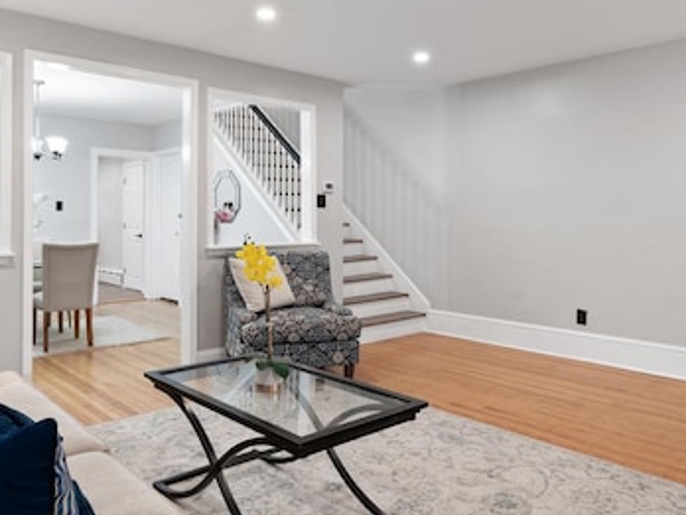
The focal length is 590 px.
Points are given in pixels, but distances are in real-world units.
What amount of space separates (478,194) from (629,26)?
206cm

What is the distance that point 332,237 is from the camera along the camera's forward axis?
5.45 m

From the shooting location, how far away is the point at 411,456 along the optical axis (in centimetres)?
298

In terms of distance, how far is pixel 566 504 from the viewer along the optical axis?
8.31 feet

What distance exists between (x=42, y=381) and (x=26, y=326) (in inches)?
27.3

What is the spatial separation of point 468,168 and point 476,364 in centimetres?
194

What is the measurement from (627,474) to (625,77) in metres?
3.12

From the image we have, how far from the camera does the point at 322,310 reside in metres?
4.47

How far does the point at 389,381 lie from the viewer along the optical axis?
429cm

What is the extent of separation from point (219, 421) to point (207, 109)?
238 centimetres

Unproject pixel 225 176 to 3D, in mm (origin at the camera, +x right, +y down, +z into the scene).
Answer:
(-1409, -985, 6936)

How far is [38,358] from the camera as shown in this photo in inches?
190

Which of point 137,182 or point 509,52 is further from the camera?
point 137,182

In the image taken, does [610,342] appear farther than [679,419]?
Yes

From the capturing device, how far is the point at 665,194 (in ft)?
14.6

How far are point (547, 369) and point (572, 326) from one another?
595 millimetres

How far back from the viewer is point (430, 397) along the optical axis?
3958 mm

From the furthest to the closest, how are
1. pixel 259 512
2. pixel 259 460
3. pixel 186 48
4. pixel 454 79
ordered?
pixel 454 79, pixel 186 48, pixel 259 460, pixel 259 512

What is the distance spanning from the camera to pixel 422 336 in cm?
585

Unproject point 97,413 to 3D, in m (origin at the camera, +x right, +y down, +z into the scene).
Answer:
(-1.47, 0.91, 3.56)

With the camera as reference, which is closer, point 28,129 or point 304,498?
point 304,498

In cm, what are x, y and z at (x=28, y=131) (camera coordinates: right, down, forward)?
(-198, -80, 359)

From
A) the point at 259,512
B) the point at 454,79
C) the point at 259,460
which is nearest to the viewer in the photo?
the point at 259,512
